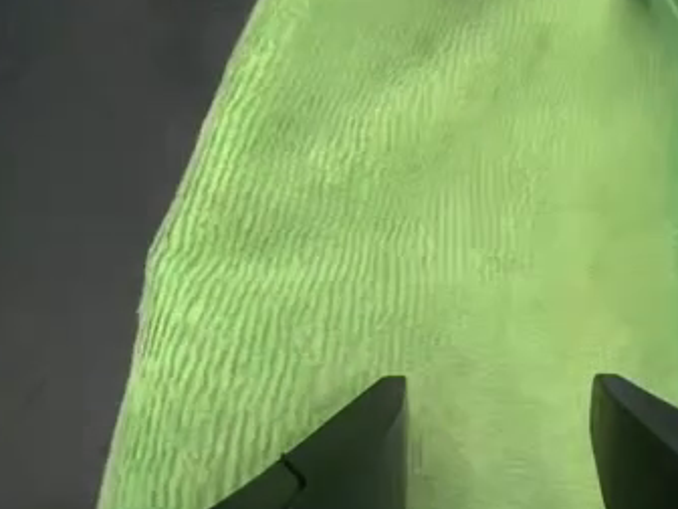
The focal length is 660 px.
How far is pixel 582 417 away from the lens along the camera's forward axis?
13.9 centimetres

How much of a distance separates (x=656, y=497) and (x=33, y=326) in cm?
11.8

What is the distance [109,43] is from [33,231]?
1.86 inches

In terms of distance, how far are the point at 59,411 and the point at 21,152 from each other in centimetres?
5.5

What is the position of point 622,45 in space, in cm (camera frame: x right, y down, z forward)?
(8.0, -5.9, 17.8)

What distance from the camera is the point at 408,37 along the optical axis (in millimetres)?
168

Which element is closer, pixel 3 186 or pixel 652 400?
pixel 652 400

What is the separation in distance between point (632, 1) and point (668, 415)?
0.14 m

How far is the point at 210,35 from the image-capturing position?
0.542 ft

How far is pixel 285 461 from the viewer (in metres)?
0.07

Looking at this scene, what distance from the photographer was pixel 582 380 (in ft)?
0.47

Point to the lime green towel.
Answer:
(479,229)

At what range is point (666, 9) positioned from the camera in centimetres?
18.0

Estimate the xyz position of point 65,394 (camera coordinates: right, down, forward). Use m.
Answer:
(-0.052, 0.027, 0.134)

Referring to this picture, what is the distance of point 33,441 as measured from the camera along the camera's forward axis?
13.1 cm

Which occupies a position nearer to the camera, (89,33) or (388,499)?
(388,499)

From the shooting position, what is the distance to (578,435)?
0.447ft
